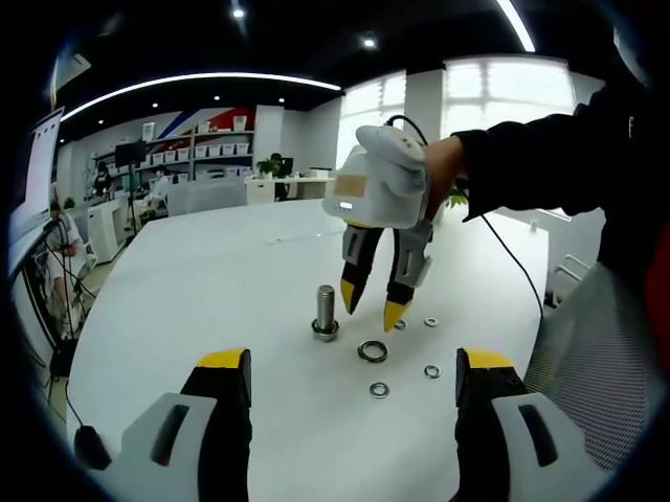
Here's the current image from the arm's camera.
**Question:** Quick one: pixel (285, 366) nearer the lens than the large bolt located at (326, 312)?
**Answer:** yes

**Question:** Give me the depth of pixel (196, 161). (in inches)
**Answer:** Estimated at 155.3 in.

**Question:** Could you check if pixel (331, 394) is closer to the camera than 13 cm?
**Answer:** no

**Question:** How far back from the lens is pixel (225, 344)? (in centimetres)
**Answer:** About 22.3 cm from the camera.

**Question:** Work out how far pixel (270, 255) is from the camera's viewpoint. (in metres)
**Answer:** I'd say 0.477 m.

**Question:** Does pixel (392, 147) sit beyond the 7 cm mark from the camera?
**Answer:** yes

